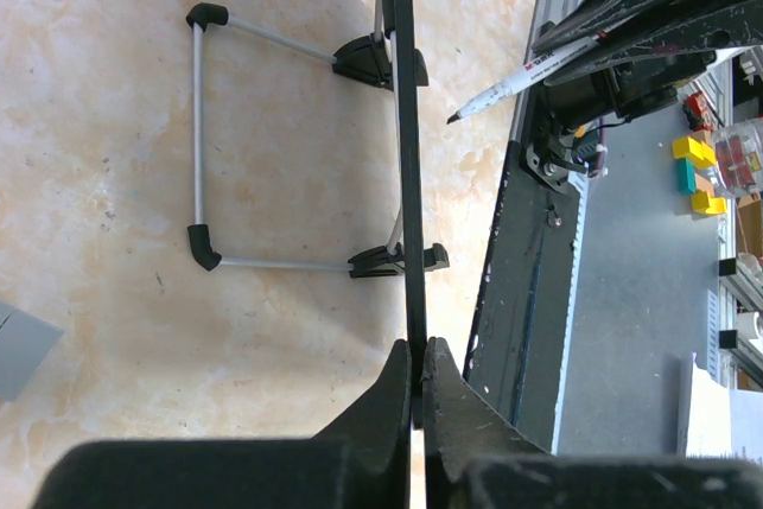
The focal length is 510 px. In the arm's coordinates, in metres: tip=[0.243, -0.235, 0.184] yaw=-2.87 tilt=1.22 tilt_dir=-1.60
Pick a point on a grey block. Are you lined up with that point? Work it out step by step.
Grey block: at (12, 355)
Spot straight below the gripper: (221, 379)
Error right in the picture ≈ -0.093 m
Error up in the picture ≈ 0.004 m
Picture right, in the arm's axes = (cos(yaw), sin(yaw)) = (cos(-2.87), sin(-2.87)) = (-0.963, -0.268)
Picture up, in the arm's axes = (-sin(yaw), cos(yaw)) = (0.268, -0.963)
Move = error right · picture right + error up · picture up = -0.093 · (-0.963, -0.268) + 0.004 · (0.268, -0.963) = (0.091, 0.021) m
Goal = tip + move = (0.243, -0.235) + (0.091, 0.021) = (0.334, -0.214) m
Distance to move = √(0.091² + 0.021²) = 0.093 m
Lined up (within 0.02 m)? 0.093 ≥ 0.02, so no
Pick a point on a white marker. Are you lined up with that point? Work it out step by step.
White marker: at (544, 65)
Spot straight below the gripper: (221, 379)
Error right in the picture ≈ 0.090 m
Error up in the picture ≈ 0.148 m
Picture right, in the arm's axes = (cos(yaw), sin(yaw)) = (cos(-2.87), sin(-2.87)) = (-0.963, -0.268)
Picture up, in the arm's axes = (-sin(yaw), cos(yaw)) = (0.268, -0.963)
Move = error right · picture right + error up · picture up = 0.090 · (-0.963, -0.268) + 0.148 · (0.268, -0.963) = (-0.047, -0.167) m
Goal = tip + move = (0.243, -0.235) + (-0.047, -0.167) = (0.196, -0.402) m
Distance to move = √((-0.047)² + (-0.167)²) = 0.173 m
Lined up (within 0.02 m)? 0.173 ≥ 0.02, so no
